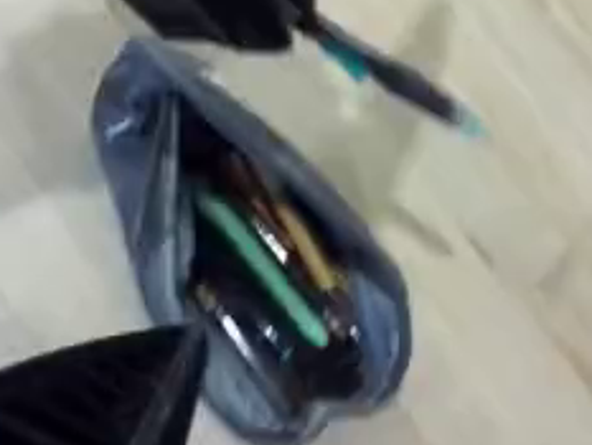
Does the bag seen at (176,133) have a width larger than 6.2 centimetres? Yes.
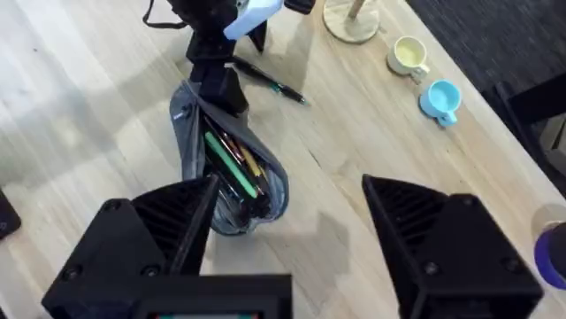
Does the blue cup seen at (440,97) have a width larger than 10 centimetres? No.
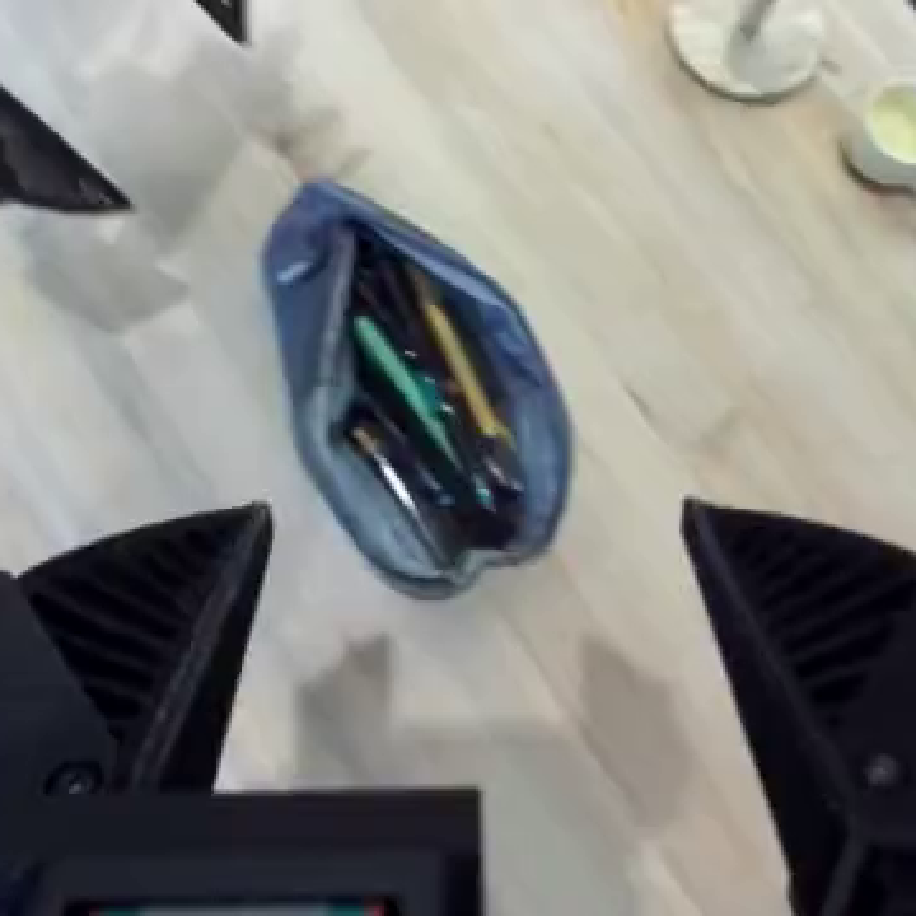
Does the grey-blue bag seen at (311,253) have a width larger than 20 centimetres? No.
